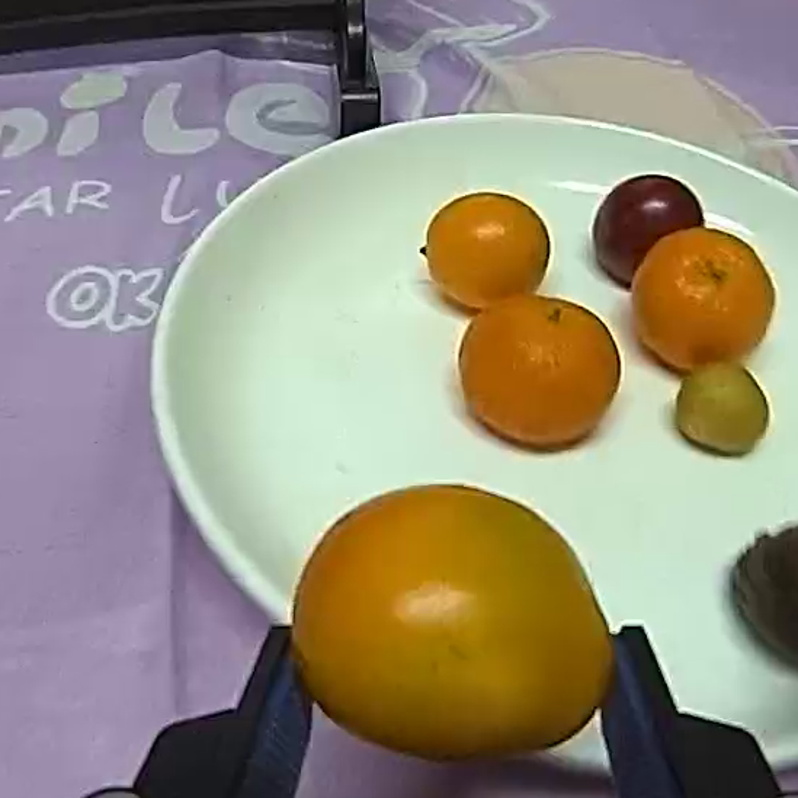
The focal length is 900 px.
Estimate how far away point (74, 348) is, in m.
0.263
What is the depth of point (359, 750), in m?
0.191
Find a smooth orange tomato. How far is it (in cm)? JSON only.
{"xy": [454, 621], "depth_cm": 10.0}
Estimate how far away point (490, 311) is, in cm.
24.5
